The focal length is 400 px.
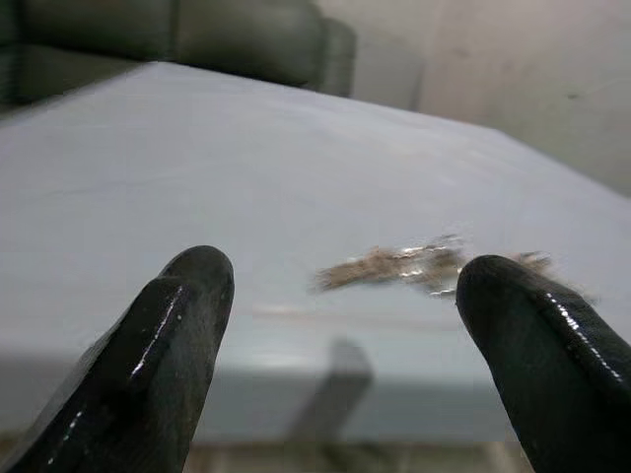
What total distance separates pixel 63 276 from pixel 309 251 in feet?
0.411

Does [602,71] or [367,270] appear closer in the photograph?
[367,270]

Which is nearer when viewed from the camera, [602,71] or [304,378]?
[304,378]

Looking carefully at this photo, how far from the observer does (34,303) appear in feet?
0.514

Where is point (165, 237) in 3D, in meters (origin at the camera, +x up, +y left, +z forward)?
(0.000, 0.084, 0.223)

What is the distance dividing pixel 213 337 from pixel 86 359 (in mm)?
31

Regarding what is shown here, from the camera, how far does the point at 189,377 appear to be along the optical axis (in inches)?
2.89

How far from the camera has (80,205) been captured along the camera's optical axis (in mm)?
234

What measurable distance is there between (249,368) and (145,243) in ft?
0.316

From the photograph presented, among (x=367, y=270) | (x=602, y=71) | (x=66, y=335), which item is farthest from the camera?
(x=602, y=71)

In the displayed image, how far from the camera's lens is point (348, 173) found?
1.346ft

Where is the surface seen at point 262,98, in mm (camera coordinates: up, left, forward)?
(249, 99, 718)

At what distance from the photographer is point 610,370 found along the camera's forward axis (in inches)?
2.36

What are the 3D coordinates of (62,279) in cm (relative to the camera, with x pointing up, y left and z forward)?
(-1.7, 10.9, 17.3)

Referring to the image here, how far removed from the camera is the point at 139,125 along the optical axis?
1.314ft

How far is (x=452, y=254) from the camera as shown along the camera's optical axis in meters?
0.264

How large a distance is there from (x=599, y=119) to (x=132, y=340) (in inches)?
45.30

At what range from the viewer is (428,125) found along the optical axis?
0.801m

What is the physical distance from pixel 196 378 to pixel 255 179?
10.57 inches

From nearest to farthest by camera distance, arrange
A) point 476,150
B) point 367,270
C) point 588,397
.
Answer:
1. point 588,397
2. point 367,270
3. point 476,150

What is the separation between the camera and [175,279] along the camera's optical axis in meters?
0.080

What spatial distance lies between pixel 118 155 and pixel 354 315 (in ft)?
0.769

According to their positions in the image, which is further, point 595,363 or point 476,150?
point 476,150
